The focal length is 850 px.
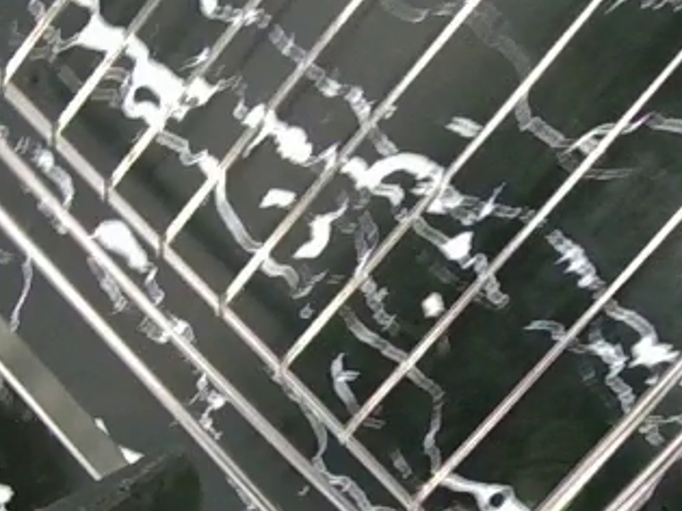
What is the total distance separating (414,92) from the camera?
0.291 metres

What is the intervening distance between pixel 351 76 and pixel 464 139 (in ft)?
0.155

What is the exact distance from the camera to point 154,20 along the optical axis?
33.6cm

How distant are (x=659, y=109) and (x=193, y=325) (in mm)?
173

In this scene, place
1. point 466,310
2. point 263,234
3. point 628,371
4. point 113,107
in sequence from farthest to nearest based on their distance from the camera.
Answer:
point 113,107 → point 263,234 → point 466,310 → point 628,371

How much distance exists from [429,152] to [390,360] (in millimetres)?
70

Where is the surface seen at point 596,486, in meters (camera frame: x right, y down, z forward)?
(0.078, 0.070, 0.246)

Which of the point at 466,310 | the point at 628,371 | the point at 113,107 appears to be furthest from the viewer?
the point at 113,107

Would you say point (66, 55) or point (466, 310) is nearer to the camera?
point (466, 310)

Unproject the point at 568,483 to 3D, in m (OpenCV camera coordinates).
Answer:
(0.070, 0.070, 0.249)

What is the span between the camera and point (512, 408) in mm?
260

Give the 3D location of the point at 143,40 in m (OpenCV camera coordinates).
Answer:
(-0.072, -0.079, 0.337)

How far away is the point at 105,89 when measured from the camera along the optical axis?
33.9 centimetres

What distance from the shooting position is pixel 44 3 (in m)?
0.357

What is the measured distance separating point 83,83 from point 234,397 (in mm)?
136

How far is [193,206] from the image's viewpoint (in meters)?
0.316

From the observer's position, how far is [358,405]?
0.279 meters

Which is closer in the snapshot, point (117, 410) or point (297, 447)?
point (297, 447)

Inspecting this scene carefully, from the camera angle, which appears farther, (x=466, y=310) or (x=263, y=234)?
(x=263, y=234)

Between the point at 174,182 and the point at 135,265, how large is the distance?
1.30 inches

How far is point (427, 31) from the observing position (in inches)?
11.55

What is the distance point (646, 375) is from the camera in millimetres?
246
